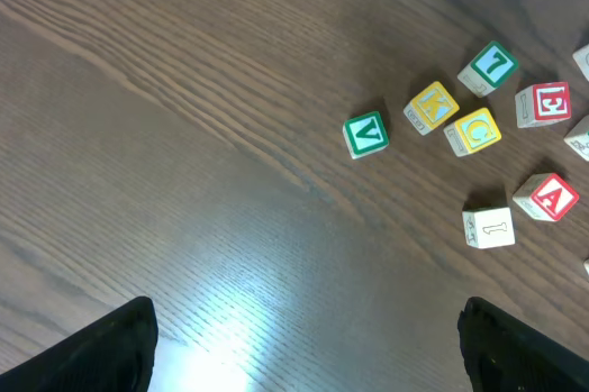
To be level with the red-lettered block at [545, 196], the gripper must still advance 8 in.
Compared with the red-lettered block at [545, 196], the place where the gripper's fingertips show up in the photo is lower.
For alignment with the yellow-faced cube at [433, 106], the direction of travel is right.
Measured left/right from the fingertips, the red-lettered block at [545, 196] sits 8 in right.
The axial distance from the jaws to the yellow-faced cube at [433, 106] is 9 in.
